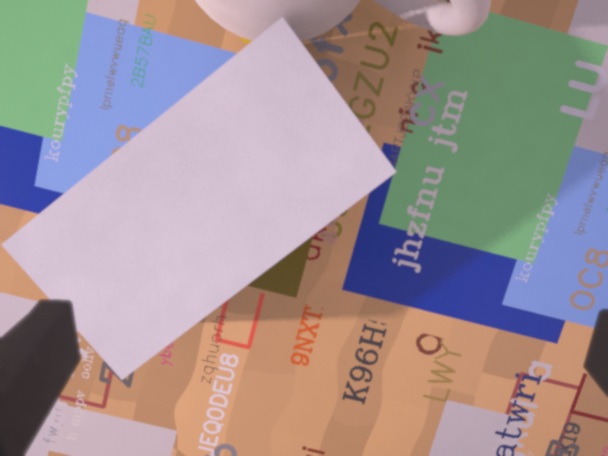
Out of the spot at (x=484, y=437) and the spot at (x=164, y=181), the one further from the camera is the spot at (x=484, y=437).
Taking depth into account, the spot at (x=67, y=106) and the block at pixel (x=201, y=200) are 8.6 centimeters apart.
Seen from the camera, the spot at (x=67, y=106) lies at a depth of 21.2 centimeters.
